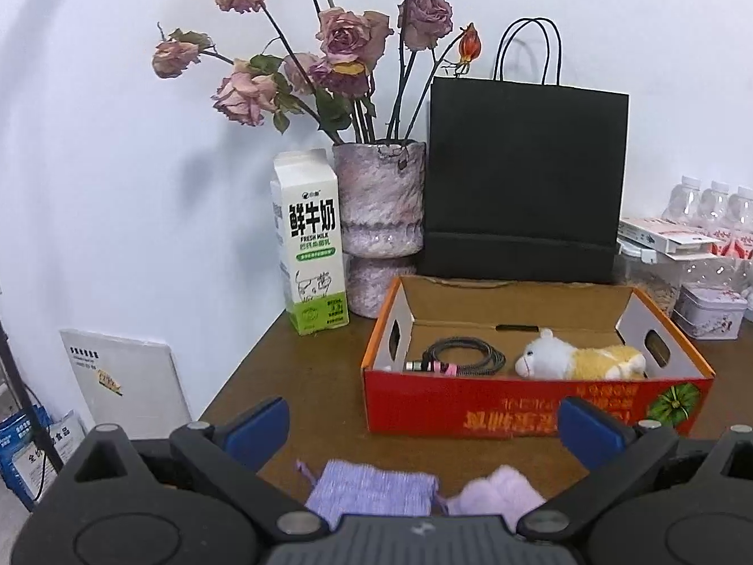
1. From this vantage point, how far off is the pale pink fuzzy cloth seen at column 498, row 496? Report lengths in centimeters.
25 centimeters
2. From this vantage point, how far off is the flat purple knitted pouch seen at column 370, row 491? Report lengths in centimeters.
29 centimeters
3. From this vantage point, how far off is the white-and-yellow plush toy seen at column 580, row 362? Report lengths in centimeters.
38 centimeters
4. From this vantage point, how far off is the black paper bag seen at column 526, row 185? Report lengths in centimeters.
50 centimeters
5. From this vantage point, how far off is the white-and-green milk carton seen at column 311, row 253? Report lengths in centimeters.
50 centimeters
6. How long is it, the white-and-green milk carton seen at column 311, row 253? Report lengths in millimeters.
232 millimeters
